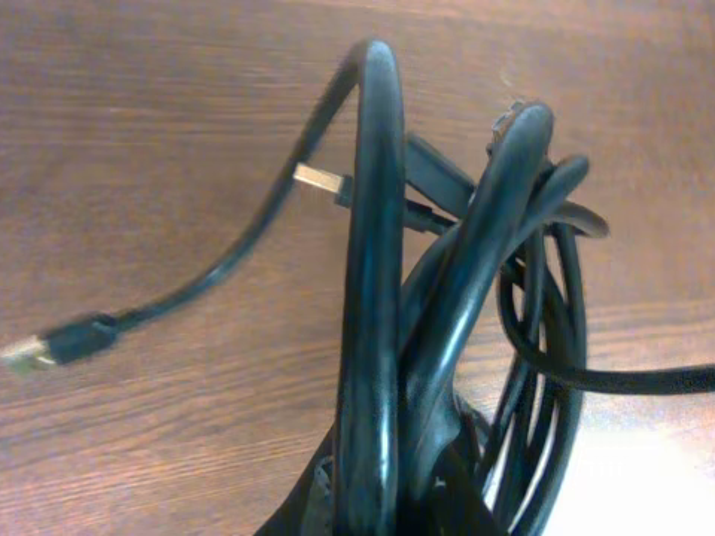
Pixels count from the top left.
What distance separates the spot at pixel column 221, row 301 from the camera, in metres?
0.286 m.
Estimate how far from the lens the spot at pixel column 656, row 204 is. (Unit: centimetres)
39.0 cm.
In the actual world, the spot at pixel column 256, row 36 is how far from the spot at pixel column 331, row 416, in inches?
9.8 in.
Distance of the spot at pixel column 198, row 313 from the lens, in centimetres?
28.1 cm.
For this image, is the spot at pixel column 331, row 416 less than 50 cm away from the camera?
Yes.
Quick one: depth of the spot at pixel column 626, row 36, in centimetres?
42.2 cm.
